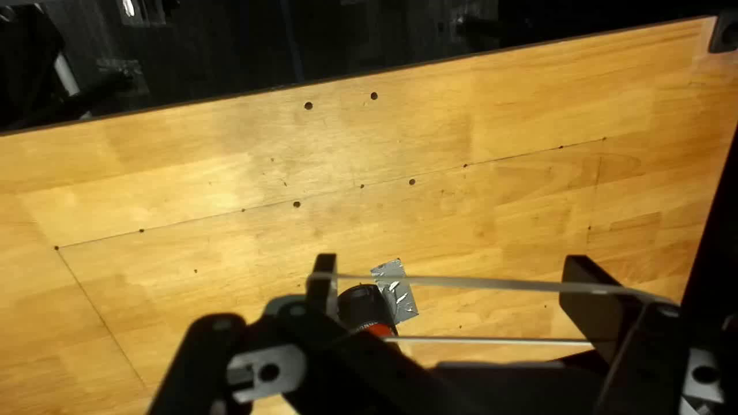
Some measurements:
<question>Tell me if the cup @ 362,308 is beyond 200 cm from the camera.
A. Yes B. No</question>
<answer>B</answer>
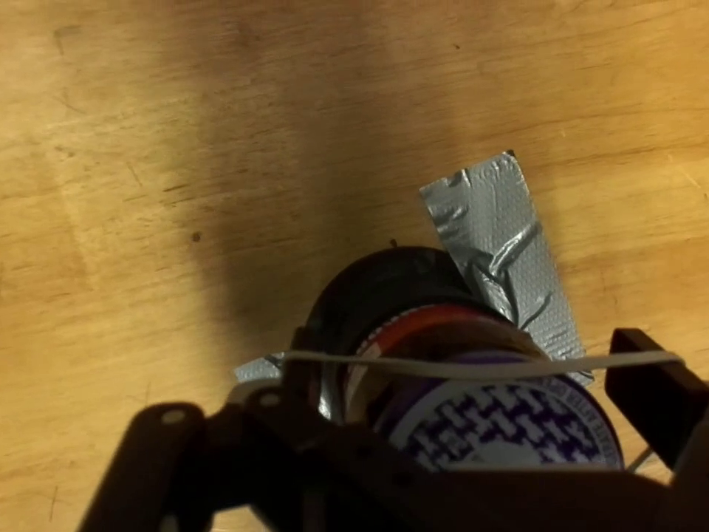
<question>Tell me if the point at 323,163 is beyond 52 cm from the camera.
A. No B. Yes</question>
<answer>A</answer>
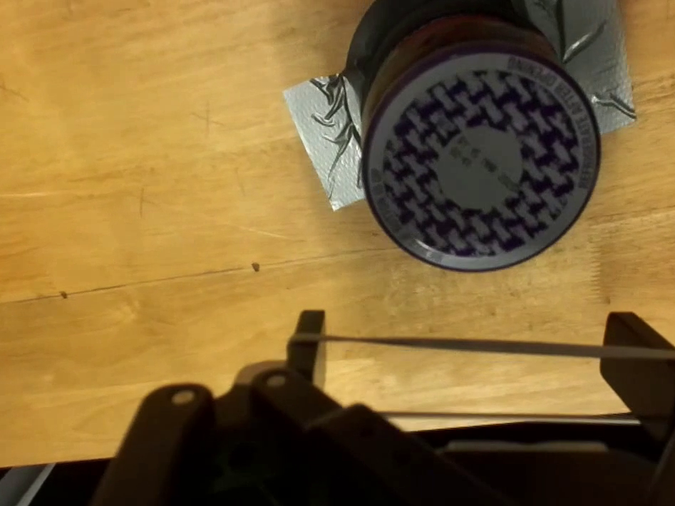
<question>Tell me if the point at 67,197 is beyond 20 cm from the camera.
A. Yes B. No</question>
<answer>A</answer>
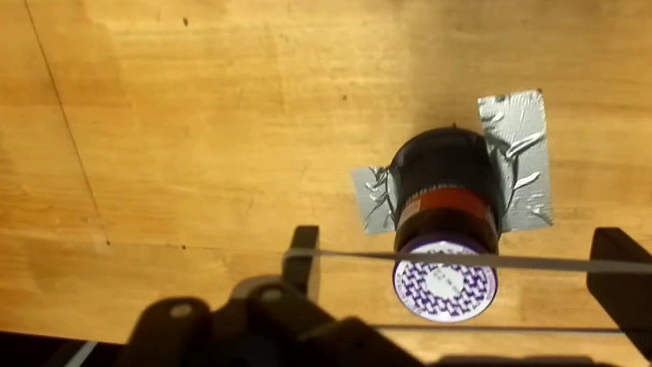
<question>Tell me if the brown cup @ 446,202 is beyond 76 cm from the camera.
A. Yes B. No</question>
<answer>B</answer>
